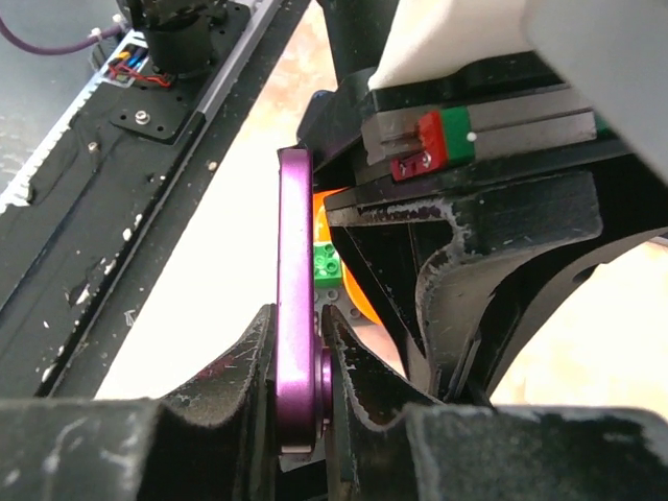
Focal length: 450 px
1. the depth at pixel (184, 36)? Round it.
41 cm
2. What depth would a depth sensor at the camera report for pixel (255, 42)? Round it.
50 cm
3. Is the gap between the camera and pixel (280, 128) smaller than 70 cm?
Yes
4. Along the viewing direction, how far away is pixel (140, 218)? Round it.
39 cm
